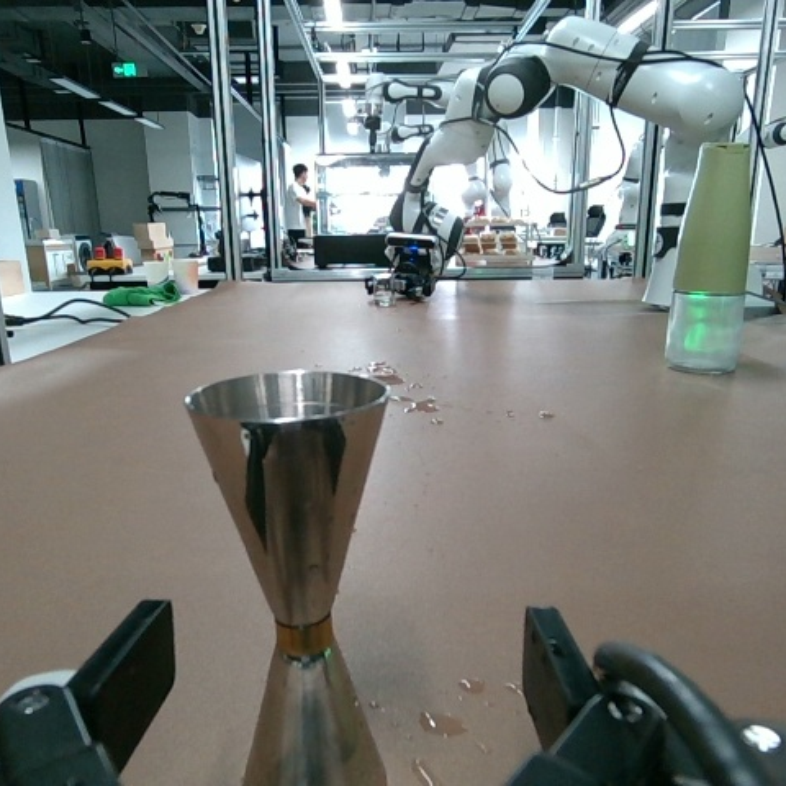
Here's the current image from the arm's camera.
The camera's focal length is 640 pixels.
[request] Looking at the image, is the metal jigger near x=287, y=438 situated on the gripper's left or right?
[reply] Left
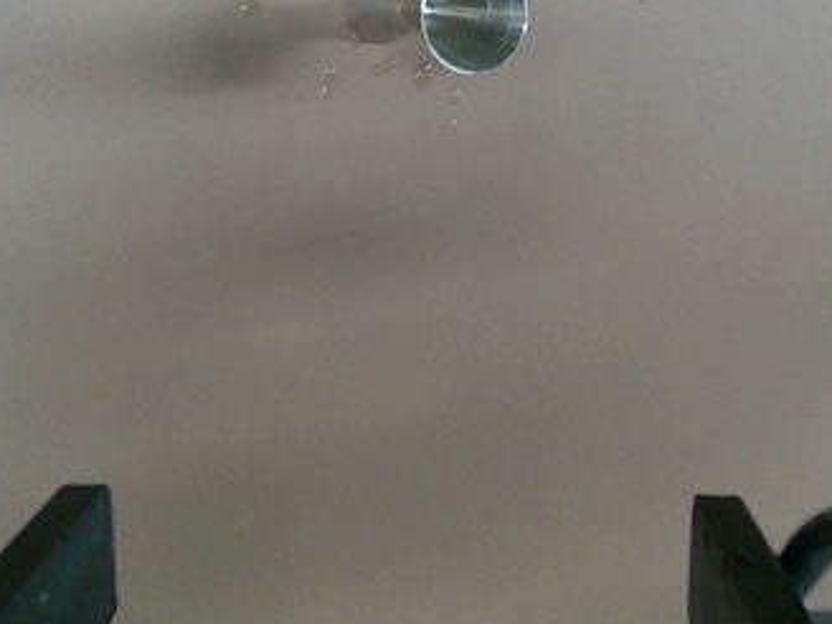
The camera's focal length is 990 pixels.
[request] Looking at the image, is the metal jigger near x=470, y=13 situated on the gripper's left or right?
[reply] Right
